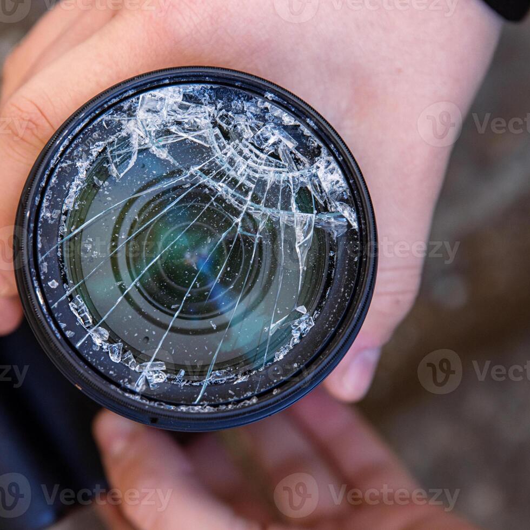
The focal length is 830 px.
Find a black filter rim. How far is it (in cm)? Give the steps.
Pixel: (144, 406)
Edge pixels: (20, 289), (377, 240)
Apparent span = √((377 - 20)² + (289 - 240)²) = 360 px
Physical span ≈ 7.4 cm
Depth = focal length · physical span / apparent span = 830 · 7.4 / 360 = 17.1 cm
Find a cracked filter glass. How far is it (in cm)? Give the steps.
Pixel: (194, 249)
Edge pixels: (156, 423), (233, 71)
Apparent span = √((233 - 156)² + (423 - 71)²) = 360 px
Physical span ≈ 7.6 cm
Depth = focal length · physical span / apparent span = 830 · 7.6 / 360 = 17.5 cm
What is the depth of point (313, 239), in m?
0.177
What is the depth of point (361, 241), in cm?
17.4
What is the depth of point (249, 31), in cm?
19.4
